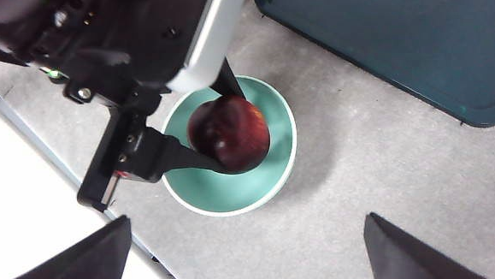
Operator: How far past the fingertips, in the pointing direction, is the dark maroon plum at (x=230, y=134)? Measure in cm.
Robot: approx. 13.5 centimeters
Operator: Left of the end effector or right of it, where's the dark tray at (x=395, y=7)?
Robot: right
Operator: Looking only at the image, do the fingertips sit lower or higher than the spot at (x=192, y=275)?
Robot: higher
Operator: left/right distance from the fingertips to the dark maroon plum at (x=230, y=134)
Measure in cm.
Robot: 1.2 centimeters left
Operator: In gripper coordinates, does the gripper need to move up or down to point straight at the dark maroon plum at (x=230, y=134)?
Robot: down
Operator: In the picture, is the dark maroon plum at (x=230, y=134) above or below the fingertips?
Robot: above
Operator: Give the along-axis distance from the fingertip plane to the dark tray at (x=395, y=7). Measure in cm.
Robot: approx. 27.5 centimeters
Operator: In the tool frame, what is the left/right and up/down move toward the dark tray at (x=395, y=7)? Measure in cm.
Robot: 13.7 centimeters right and 5.2 centimeters up
